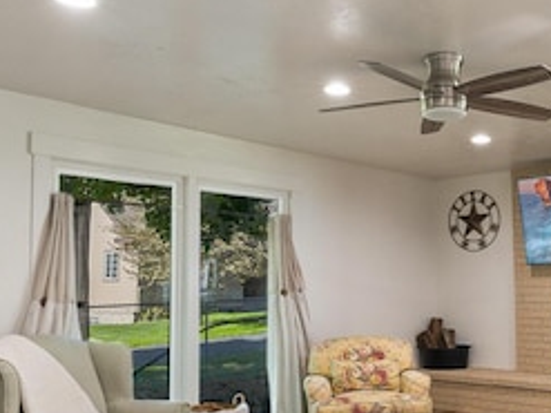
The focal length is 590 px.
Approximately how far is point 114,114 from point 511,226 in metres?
3.78

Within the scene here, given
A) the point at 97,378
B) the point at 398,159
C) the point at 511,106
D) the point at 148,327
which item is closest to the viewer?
the point at 511,106

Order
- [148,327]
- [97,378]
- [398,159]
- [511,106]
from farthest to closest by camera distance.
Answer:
1. [398,159]
2. [148,327]
3. [97,378]
4. [511,106]

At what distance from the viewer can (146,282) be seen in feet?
15.2

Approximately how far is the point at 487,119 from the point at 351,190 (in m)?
1.96

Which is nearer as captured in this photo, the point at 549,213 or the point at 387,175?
the point at 549,213

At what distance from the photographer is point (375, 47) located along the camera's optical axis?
2890mm

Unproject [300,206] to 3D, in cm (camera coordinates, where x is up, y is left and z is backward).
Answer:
(-1, -27, -537)

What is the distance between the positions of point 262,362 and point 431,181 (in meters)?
2.84

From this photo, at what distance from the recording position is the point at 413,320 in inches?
243

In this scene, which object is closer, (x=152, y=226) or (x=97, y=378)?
(x=97, y=378)

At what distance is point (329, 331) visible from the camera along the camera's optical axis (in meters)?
5.44

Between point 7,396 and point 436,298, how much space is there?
4.45m

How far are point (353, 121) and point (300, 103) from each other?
530 mm

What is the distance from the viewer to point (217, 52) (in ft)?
10.5

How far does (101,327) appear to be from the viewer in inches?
174

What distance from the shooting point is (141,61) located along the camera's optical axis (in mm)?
3421

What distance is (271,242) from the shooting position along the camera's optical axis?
5.25 m

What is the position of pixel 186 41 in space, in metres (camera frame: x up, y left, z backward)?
(0.77, 0.36, -3.08)

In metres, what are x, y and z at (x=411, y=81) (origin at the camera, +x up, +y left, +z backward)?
(0.56, -0.63, -2.64)

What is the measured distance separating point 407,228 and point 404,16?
396 cm

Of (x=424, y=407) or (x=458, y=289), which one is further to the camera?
(x=458, y=289)

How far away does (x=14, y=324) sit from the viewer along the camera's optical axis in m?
4.00
